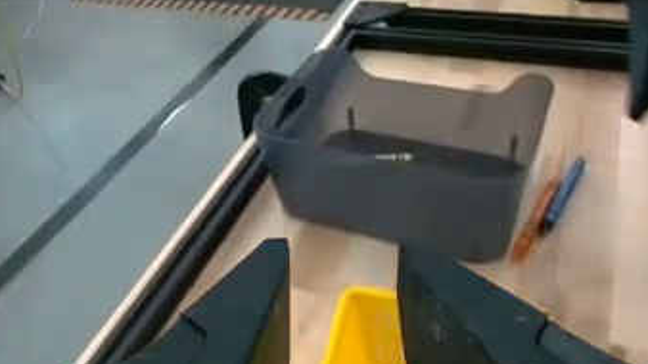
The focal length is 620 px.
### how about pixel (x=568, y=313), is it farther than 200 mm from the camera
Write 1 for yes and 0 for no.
1

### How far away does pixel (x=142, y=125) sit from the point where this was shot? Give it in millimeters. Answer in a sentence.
The camera is separated from pixel (x=142, y=125) by 2170 mm.

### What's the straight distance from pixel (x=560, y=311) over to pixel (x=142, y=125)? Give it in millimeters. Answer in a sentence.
distance from pixel (x=560, y=311) to pixel (x=142, y=125) is roughly 1956 mm

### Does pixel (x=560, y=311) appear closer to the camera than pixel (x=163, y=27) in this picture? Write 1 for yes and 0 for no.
1

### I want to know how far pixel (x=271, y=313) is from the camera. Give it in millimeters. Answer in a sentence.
Measured from the camera, pixel (x=271, y=313) is 76 mm away.

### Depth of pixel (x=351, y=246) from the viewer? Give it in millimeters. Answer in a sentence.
Pixel (x=351, y=246) has a depth from the camera of 464 mm.

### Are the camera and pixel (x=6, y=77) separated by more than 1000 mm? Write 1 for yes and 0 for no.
1

